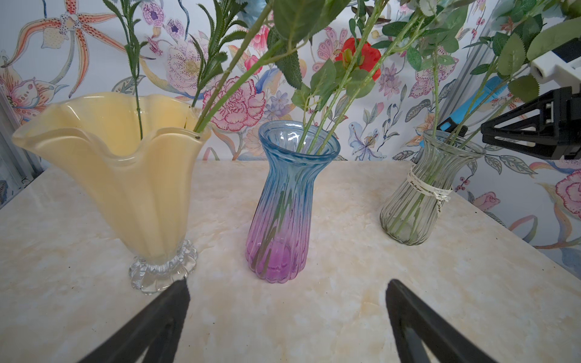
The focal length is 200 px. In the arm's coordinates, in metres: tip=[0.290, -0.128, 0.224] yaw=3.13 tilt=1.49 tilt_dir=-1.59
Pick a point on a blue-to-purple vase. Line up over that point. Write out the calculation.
Blue-to-purple vase: pixel (282, 201)
Spot straight below the gripper: below the image
Offset right in the image: about 0.004 m
Offset up in the image: about 0.151 m
Image right, in the arm's axes = (cos(yaw), sin(yaw)) = (cos(3.13), sin(3.13)) = (-1.000, 0.012)
Image up, in the arm's axes = (-sin(yaw), cos(yaw)) = (-0.012, -1.000)
Move = offset right * image right + offset up * image up = 0.004 * (-1.000, 0.012) + 0.151 * (-0.012, -1.000) = (-0.006, -0.151) m
Target = tip + move = (0.290, -0.128) + (-0.006, -0.151) = (0.284, -0.279) m
Length of the move = sqrt((-0.006)^2 + (-0.151)^2) = 0.151 m
Lined up before the move (within 0.02 m)? 0.151 >= 0.02, so no
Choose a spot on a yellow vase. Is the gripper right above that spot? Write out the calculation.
Yellow vase: pixel (126, 175)
Spot straight below the gripper: below the image
Offset right in the image: about -0.133 m
Offset up in the image: about 0.089 m
Image right, in the arm's axes = (cos(yaw), sin(yaw)) = (cos(3.13), sin(3.13)) = (-1.000, 0.012)
Image up, in the arm's axes = (-sin(yaw), cos(yaw)) = (-0.012, -1.000)
Move = offset right * image right + offset up * image up = -0.133 * (-1.000, 0.012) + 0.089 * (-0.012, -1.000) = (0.132, -0.091) m
Target = tip + move = (0.290, -0.128) + (0.132, -0.091) = (0.422, -0.219) m
Length of the move = sqrt(0.132^2 + (-0.091)^2) = 0.160 m
Lined up (within 0.02 m)? 0.160 >= 0.02, so no
